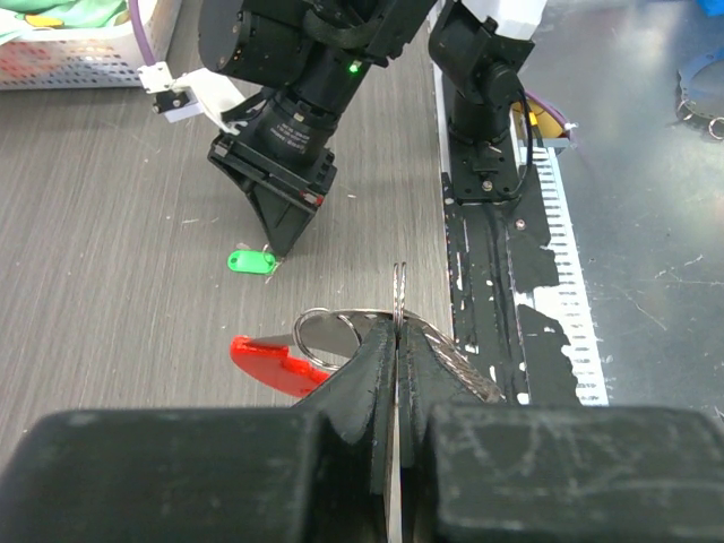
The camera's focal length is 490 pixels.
**Question:** Which one is farther, camera-wise: the point at [318, 76] or the point at [488, 126]?
**Answer:** point at [488, 126]

**Question:** distance camera the point at [190, 105]
Give it in centimetres. Just the number.
**Answer:** 40.4

**Question:** What's the distance between the point at [385, 70] and the point at [662, 425], in centimetres? Just the number.
**Answer:** 63.2

**Question:** Distance of the point at [488, 126] relative to the point at [680, 386], in centimetres? Just the number.
**Answer:** 30.8

